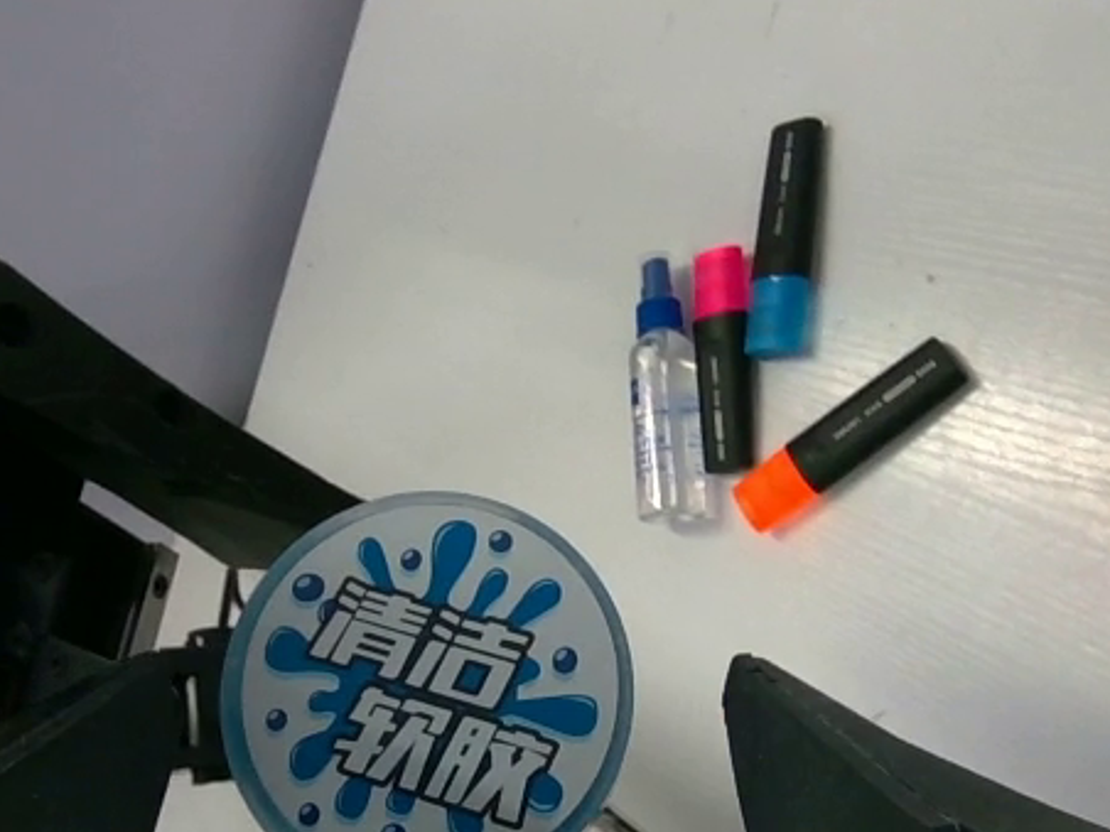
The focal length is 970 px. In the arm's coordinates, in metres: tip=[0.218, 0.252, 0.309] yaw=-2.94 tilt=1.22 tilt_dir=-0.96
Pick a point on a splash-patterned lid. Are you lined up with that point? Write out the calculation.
Splash-patterned lid: at (428, 698)
Going straight down, the gripper lands at: (447, 678)
Gap right in the image ≈ 0.000 m
Gap up in the image ≈ -0.003 m
Image right, in the arm's axes = (cos(yaw), sin(yaw)) = (cos(-2.94), sin(-2.94)) = (-0.980, -0.200)
Image up, in the arm's axes = (-sin(yaw), cos(yaw)) = (0.200, -0.980)
Move = gap right × image right + gap up × image up = 0.000 × (-0.980, -0.200) + (-0.003) × (0.200, -0.980) = (-0.001, 0.003) m
Goal = tip + move = (0.218, 0.252) + (-0.001, 0.003) = (0.217, 0.255) m
Distance to move = √((-0.001)² + 0.003²) = 0.003 m
Lined up (within 0.02 m)? 0.003 < 0.02, so yes
